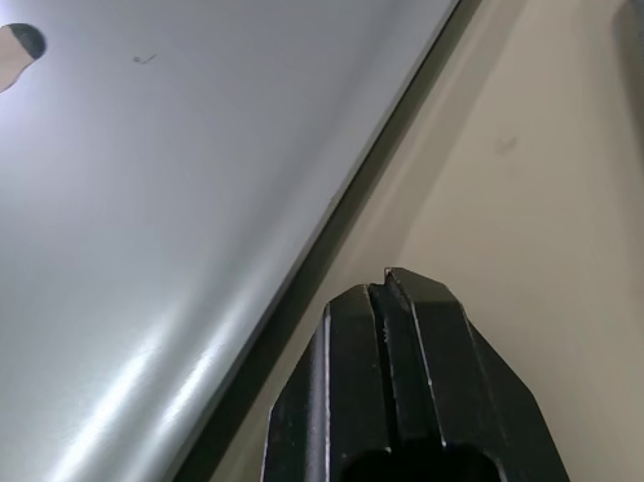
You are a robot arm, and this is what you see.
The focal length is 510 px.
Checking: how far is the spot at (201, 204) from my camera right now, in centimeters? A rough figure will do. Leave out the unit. 10
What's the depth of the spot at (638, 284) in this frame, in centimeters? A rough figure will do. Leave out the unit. 10
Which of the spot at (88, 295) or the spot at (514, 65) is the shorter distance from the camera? spot at (88, 295)
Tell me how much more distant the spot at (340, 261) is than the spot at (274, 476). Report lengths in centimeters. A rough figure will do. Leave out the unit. 5
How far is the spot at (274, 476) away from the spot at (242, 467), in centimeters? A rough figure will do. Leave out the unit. 3
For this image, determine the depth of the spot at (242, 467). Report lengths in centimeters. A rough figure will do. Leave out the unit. 8
